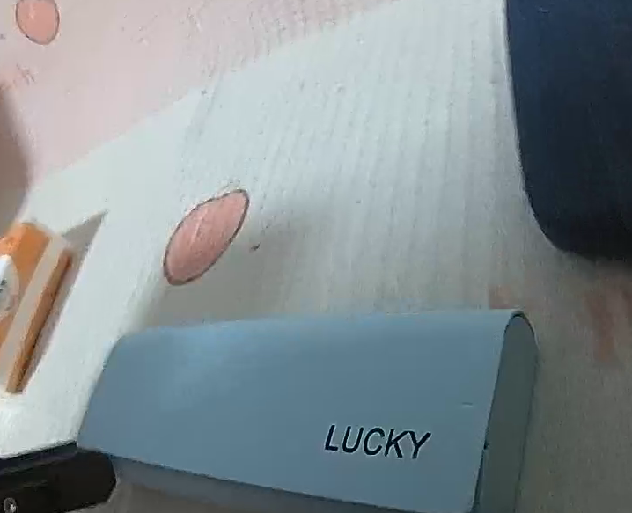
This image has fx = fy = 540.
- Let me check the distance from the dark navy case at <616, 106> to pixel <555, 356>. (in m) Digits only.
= 0.082
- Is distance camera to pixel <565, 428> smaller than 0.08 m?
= No
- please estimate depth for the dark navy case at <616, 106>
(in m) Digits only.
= 0.144
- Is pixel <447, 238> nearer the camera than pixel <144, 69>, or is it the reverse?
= pixel <447, 238>
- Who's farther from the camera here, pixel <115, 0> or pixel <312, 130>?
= pixel <115, 0>
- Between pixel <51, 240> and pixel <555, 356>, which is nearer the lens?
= pixel <555, 356>
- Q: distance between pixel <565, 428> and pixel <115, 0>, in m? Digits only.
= 0.459
